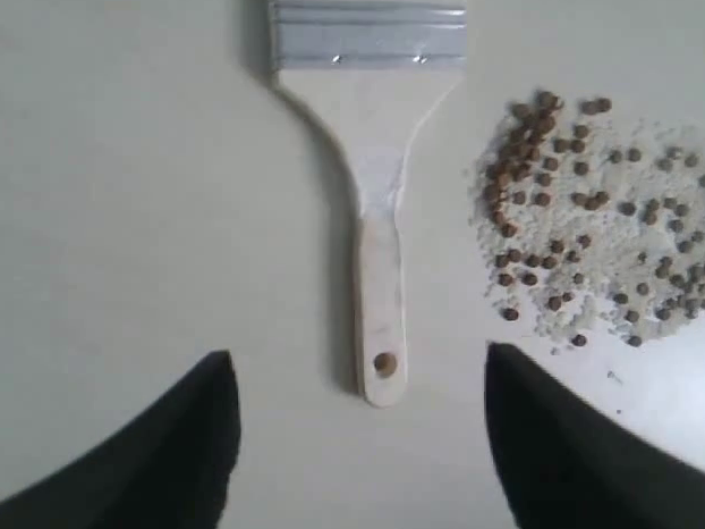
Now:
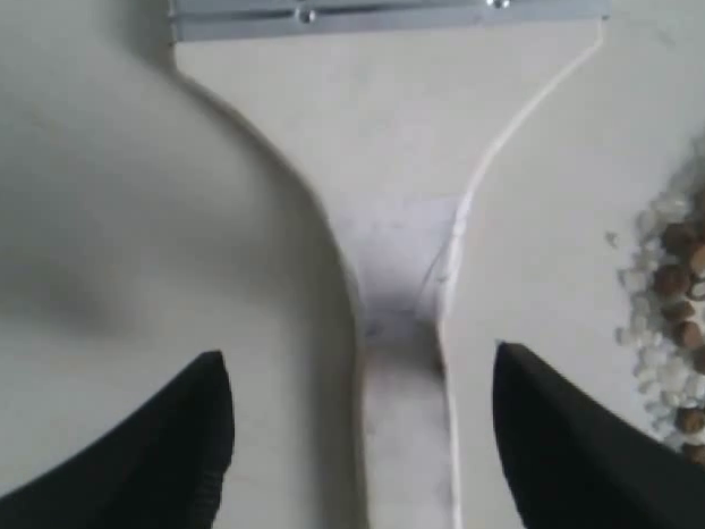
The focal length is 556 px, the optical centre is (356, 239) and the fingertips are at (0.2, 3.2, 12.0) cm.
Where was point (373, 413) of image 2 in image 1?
[365, 256]
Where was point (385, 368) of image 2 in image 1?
[370, 233]
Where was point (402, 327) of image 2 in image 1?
[379, 212]
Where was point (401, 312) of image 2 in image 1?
[378, 204]
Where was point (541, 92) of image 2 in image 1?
[436, 102]
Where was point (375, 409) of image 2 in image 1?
[366, 253]
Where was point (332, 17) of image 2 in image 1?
[351, 61]
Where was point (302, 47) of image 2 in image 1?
[335, 75]
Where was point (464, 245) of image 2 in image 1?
[407, 171]
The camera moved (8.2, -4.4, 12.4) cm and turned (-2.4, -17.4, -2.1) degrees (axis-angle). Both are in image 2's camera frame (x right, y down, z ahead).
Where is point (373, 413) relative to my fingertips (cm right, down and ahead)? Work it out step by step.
Same point in image 1: (365, 256)
Lens distortion: small
With the camera's turn undone = (365, 256) rotated by (2.4, 17.4, 2.1) degrees = (540, 236)
Shift in y = 236 − 413 = -177 px
Pixels from centre = 236 − 239 = -3 px
Depth = (focal length × move down − pixels from centre × move ahead) ÷ shift = (556 × (-4.4) − (-3) × 12.4) ÷ (-177) = (-2446.4 − (-37.2)) ÷ (-177) = -2409.2 ÷ (-177) = 13.6 cm
Right of the camera = (x − centre x) × depth ÷ focal length = (373 − 356) × 13.6 ÷ 556 = 0.4 cm
Down from the camera = (y − centre y) × depth ÷ focal length = (413 − 239) × 13.6 ÷ 556 = 4.3 cm
Offset = (right, down, depth) − fingertips = (0.4, 4.3, 13.6) − (0.2, 3.2, 12.0) = (0.2, 1.1, 1.6) cm
If I closed now, would that point be between the fingertips? maybe
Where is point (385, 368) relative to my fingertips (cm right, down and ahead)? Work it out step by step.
Same point in image 1: (370, 233)
Lens distortion: small
With the camera's turn undone = (370, 233) rotated by (2.4, 17.4, 2.1) degrees = (547, 212)
Shift in x = 547 − 385 = 162 px
Pixels from centre = 547 − 356 = 191 px
Depth = (focal length × move right − pixels from centre × move ahead) ÷ shift = (556 × 8.2 − 191 × 12.4) ÷ 162 = (4559.2 − 2368.4) ÷ 162 = 2190.8 ÷ 162 = 13.5 cm
Right of the camera = (x − centre x) × depth ÷ focal length = (385 − 356) × 13.5 ÷ 556 = 0.7 cm
Down from the camera = (y − centre y) × depth ÷ focal length = (368 − 239) × 13.5 ÷ 556 = 3.1 cm
Offset = (right, down, depth) − fingertips = (0.7, 3.1, 13.5) − (0.2, 3.2, 12.0) = (0.5, -0.1, 1.5) cm
If I closed now, would that point be between the fingertips? maybe
